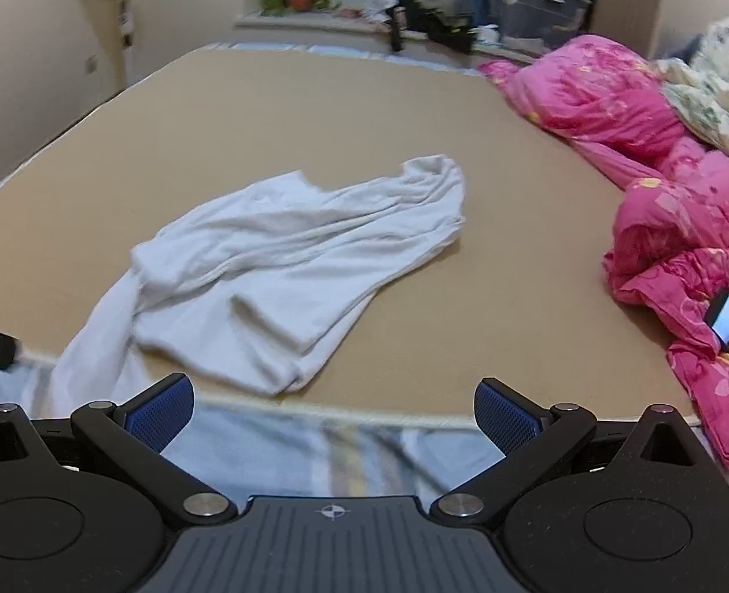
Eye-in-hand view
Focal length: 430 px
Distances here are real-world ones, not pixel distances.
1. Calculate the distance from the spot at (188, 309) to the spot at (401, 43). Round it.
about 214 centimeters
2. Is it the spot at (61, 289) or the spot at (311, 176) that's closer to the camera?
the spot at (61, 289)
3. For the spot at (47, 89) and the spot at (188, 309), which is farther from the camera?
the spot at (47, 89)
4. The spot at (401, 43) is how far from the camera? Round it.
about 207 centimeters
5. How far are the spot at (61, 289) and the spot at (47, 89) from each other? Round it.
about 189 centimeters
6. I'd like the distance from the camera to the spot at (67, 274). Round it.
about 51 centimeters
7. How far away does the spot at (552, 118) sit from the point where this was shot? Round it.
about 119 centimeters
